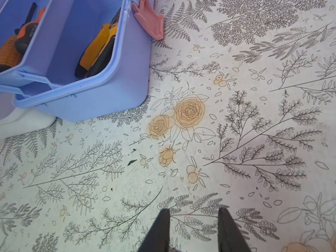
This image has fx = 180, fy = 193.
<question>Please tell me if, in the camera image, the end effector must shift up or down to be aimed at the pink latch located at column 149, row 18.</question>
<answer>up</answer>
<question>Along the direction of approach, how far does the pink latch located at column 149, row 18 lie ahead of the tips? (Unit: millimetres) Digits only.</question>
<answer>241</answer>
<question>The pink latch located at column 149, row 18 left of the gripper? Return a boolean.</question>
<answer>true</answer>
